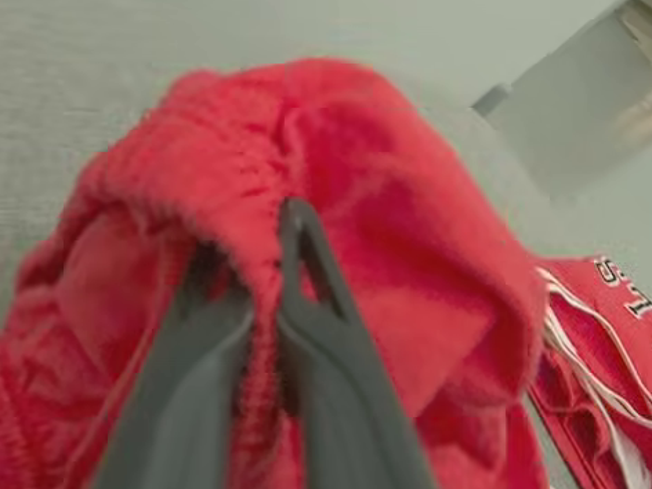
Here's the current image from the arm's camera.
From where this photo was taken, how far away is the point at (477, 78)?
approximately 1.109 m
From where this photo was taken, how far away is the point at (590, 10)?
approximately 1.058 m
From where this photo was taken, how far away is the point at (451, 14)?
approximately 0.926 m
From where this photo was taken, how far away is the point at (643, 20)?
approximately 4.312 m
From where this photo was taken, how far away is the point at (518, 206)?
approximately 0.527 m
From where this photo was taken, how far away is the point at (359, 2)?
approximately 0.830 m
